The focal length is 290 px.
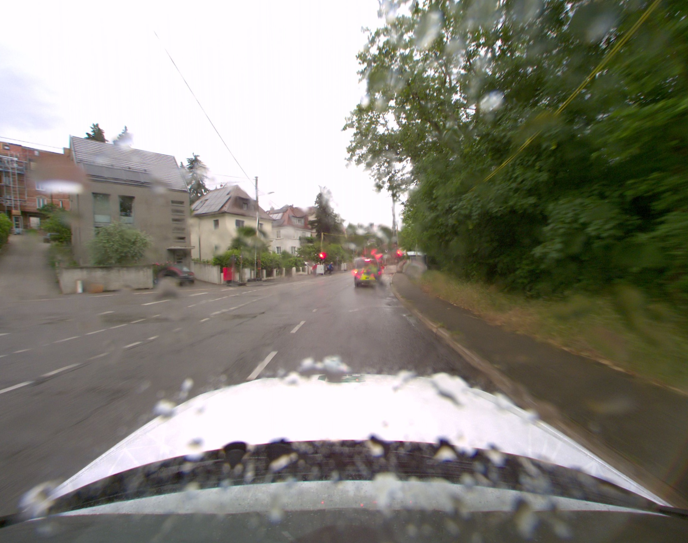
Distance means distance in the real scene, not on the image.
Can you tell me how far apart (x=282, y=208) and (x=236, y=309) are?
5068cm

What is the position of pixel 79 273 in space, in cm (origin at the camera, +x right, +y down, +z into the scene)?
(-1474, 13, 1566)

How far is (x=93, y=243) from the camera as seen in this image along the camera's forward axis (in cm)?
1883

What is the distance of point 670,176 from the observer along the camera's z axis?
448cm

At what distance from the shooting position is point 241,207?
1495 inches

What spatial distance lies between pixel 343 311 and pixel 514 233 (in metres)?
6.38

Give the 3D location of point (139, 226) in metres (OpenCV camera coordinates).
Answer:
(-17.45, -3.78, 24.02)

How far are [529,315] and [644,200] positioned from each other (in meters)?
3.62

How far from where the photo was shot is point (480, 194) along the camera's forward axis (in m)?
7.83

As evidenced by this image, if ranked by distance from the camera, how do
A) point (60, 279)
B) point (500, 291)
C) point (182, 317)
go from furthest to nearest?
point (60, 279), point (500, 291), point (182, 317)

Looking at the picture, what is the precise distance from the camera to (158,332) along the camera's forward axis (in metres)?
6.85

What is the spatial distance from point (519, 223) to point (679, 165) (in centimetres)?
323

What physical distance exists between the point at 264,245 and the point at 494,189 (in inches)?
1173

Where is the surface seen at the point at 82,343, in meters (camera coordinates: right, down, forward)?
(-5.44, 1.48, 5.88)

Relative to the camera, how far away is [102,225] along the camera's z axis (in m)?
19.6

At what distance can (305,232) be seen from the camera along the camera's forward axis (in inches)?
2330

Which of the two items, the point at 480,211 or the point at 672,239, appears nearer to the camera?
the point at 672,239

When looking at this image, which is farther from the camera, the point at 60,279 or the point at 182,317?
the point at 60,279

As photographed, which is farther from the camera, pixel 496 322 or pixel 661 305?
pixel 496 322

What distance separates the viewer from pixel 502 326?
615cm

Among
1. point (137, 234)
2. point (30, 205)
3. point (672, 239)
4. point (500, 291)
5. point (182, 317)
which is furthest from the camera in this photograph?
point (30, 205)

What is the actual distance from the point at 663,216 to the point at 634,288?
155 cm

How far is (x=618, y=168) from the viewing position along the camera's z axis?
19.8ft
